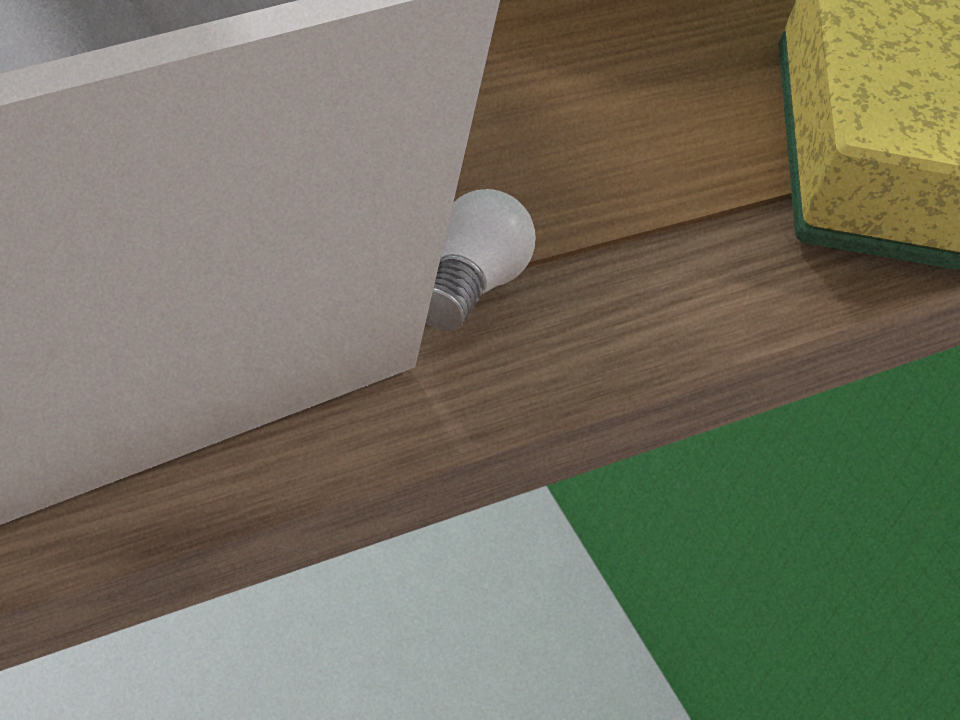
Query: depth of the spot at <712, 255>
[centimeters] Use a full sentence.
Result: The estimated depth of the spot at <712, 255> from the camera is 44.6 centimeters.
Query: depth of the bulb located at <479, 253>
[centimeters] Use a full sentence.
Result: The estimated depth of the bulb located at <479, 253> from the camera is 39.9 centimeters.
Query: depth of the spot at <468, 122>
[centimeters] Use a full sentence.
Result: The estimated depth of the spot at <468, 122> from the camera is 33.6 centimeters.
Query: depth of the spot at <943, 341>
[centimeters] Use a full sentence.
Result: The estimated depth of the spot at <943, 341> from the camera is 47.0 centimeters.
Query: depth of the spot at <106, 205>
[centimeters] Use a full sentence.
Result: The estimated depth of the spot at <106, 205> from the camera is 29.3 centimeters.
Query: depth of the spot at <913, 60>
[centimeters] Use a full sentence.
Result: The estimated depth of the spot at <913, 60> from the camera is 45.5 centimeters.
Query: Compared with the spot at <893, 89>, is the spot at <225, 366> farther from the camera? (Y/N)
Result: N
